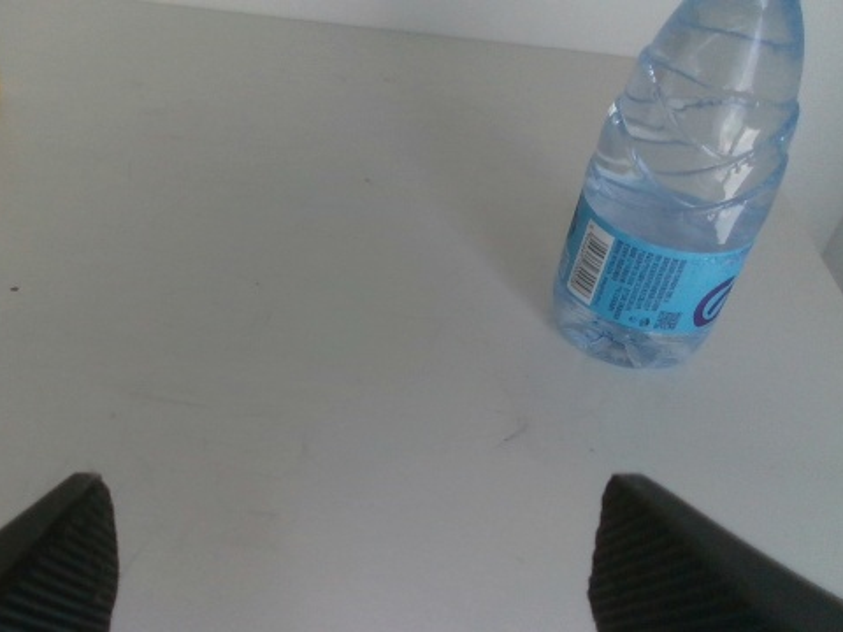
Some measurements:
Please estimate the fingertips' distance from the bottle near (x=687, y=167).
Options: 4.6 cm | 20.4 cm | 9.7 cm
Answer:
20.4 cm
